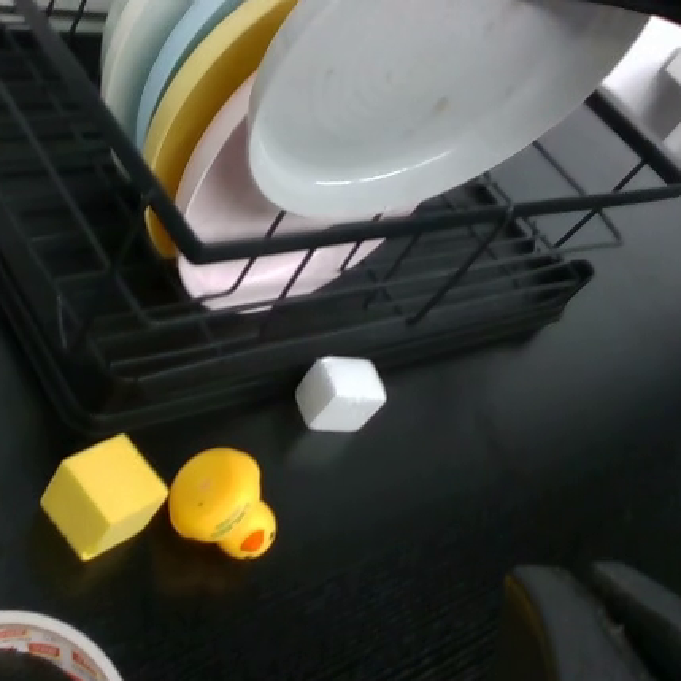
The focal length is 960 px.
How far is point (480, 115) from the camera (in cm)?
49.4
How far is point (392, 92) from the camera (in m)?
0.45
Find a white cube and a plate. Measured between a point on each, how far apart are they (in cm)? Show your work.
White cube: at (342, 392), depth ~ 51.9 cm
Plate: at (388, 102), depth ~ 45.4 cm
Offset across the image ~ 13.8 cm
Depth offset = 51.9 - 45.4 = 6.5 cm
Straight-line distance = sqrt(offset across the image**2 + depth offset**2) = sqrt(13.8**2 + 6.5**2) = 15.3 cm
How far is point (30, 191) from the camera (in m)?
0.56
